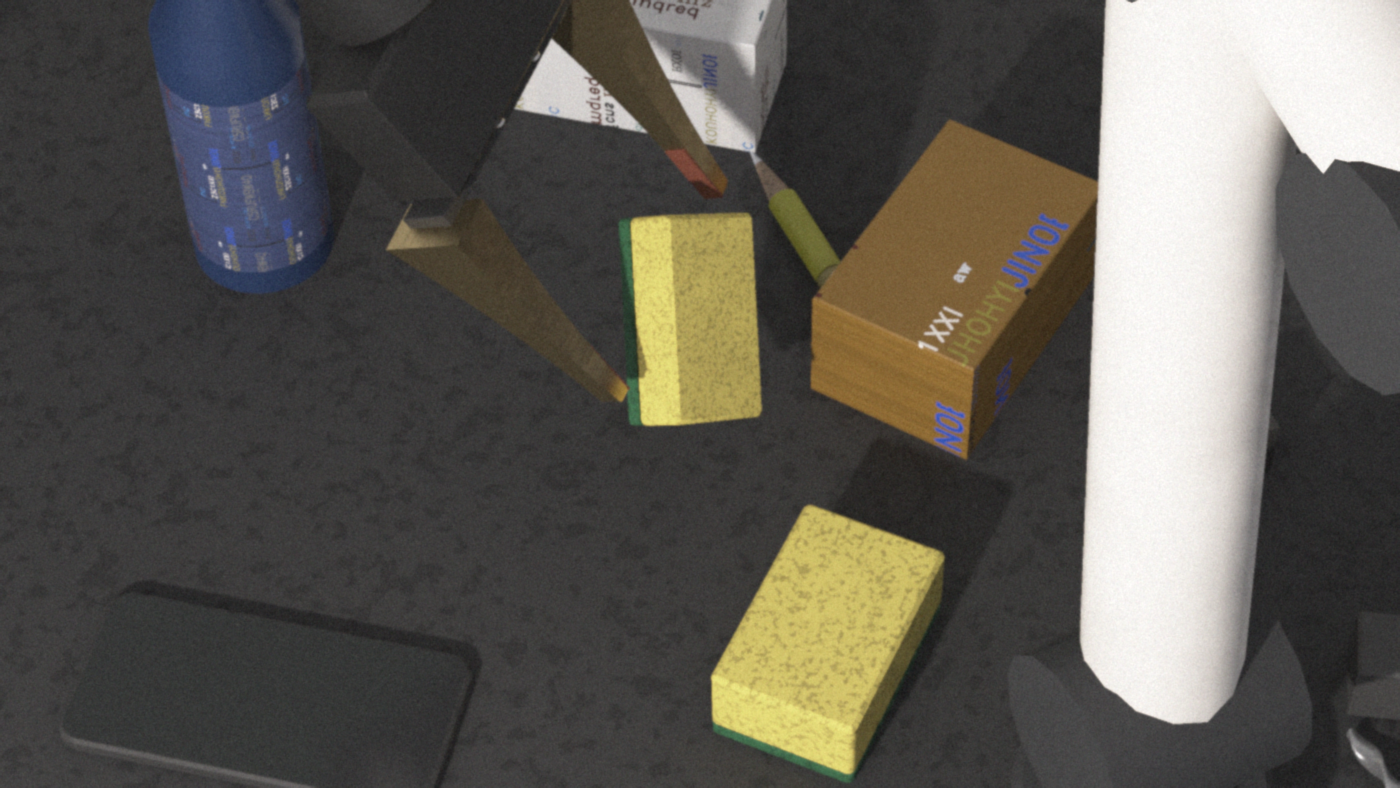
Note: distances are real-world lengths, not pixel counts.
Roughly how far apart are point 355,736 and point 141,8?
0.45m

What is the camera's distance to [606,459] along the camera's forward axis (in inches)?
56.01

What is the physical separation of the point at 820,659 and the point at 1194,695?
0.601 ft

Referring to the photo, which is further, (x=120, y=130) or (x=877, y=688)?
(x=120, y=130)

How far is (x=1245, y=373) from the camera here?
106.2 cm

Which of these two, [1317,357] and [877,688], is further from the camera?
[1317,357]

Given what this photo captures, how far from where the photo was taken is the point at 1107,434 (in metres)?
1.10

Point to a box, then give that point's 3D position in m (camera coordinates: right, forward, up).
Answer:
(955,288), at (0.110, 1.398, 0.046)

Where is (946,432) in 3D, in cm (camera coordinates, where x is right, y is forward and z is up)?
(10.7, 141.2, -1.7)

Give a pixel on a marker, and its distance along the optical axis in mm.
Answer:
[797, 224], 1488 mm

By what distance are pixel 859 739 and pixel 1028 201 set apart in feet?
0.89

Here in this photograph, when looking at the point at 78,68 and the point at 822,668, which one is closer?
the point at 822,668

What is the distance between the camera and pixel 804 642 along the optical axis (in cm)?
131.2

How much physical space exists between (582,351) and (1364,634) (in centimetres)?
33.9

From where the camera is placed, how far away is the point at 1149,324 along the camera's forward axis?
1.04 meters

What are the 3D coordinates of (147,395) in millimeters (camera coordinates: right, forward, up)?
(-247, 1449, -1)

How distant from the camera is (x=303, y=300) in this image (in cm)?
148.2

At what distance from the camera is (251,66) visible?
1.38 metres

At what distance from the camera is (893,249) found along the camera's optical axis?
4.633ft
